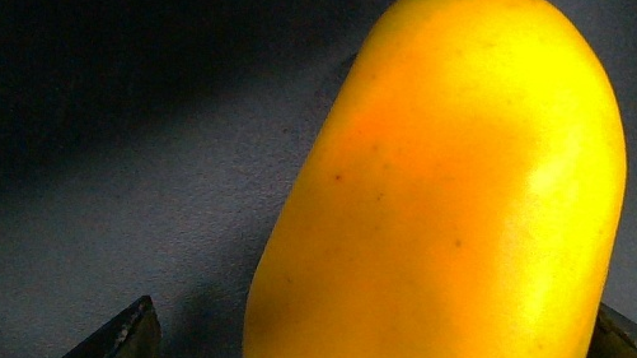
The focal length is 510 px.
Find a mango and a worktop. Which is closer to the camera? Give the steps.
Mango: at (441, 242), depth ≈ 7.2 cm
Worktop: at (99, 114), depth ≈ 12.5 cm
Depths: 7.2 < 12.5
Answer: mango
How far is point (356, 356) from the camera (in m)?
0.07
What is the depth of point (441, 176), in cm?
7.3
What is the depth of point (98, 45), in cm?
12.6
